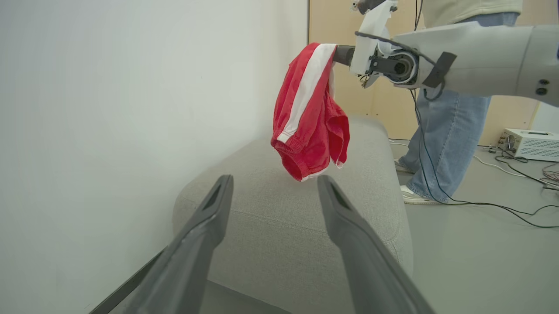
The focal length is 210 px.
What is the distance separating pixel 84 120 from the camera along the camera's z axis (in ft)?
1.60

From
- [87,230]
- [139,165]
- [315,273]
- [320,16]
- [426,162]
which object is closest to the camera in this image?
[315,273]

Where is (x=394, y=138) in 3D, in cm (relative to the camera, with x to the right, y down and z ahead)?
(101.7, -24.9, 185.1)

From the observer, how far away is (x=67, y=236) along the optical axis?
49.0 centimetres

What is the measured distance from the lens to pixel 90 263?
21.36 inches

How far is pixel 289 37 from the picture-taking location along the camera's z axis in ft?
4.60

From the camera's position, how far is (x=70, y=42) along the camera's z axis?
43.4 centimetres

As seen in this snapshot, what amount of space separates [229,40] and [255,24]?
0.25 metres

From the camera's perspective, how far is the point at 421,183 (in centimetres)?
100.0

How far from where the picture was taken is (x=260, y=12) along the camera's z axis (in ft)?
3.44

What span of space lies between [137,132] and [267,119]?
0.81 m

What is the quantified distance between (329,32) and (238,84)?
44.30 inches

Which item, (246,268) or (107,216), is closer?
(246,268)

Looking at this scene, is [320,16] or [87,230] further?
[320,16]

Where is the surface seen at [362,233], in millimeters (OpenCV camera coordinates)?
(29, 24, 73)

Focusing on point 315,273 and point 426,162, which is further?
point 426,162

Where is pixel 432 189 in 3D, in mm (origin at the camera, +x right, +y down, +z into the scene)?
(719, 112, 974)

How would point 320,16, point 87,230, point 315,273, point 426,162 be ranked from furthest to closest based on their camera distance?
point 320,16, point 426,162, point 87,230, point 315,273

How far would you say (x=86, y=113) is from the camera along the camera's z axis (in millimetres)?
491

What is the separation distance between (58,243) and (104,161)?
0.22 m

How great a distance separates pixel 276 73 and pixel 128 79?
917 mm

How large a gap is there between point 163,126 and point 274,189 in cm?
45.5

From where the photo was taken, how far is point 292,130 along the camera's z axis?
0.36 metres
